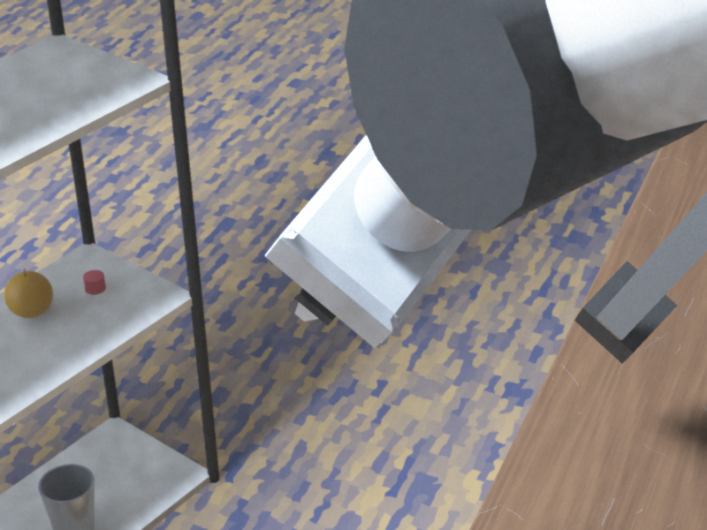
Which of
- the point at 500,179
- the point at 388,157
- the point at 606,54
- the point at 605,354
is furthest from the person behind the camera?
the point at 605,354

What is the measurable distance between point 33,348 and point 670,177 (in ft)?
3.081

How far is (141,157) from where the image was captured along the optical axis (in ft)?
8.959

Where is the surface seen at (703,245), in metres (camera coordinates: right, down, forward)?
(0.173, -0.010, 0.701)

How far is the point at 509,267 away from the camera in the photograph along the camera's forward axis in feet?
7.901

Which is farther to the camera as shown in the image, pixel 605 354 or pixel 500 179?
pixel 605 354

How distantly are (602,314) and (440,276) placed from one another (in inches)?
64.95

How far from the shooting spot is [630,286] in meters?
0.727

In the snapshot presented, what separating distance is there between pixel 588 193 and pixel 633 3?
2241 mm

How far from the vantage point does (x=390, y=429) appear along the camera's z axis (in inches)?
81.59

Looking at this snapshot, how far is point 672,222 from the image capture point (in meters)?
0.991

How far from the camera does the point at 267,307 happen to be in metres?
2.324

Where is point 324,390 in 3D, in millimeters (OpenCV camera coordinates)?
(-43, 190, 2148)

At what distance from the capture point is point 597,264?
94.90 inches

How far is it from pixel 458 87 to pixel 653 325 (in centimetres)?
35.4

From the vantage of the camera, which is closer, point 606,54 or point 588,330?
point 606,54

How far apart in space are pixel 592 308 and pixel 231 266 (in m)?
1.706

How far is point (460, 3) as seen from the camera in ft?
1.354

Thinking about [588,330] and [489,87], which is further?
[588,330]

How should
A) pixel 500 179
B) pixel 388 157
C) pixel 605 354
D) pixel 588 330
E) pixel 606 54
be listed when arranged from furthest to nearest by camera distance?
1. pixel 605 354
2. pixel 588 330
3. pixel 388 157
4. pixel 500 179
5. pixel 606 54

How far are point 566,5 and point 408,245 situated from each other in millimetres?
173

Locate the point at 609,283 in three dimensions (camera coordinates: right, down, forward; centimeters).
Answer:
(13.6, 1.0, 75.4)

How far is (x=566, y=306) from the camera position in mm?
2313
